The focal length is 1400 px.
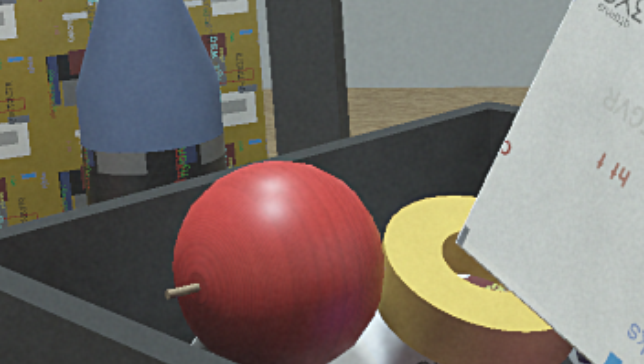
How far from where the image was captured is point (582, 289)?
0.921 feet

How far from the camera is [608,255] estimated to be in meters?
0.276

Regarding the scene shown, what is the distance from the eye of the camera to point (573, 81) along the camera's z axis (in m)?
0.285

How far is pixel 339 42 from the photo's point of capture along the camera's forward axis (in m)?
2.407

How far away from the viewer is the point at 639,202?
271 millimetres

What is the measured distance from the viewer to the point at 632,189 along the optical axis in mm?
273
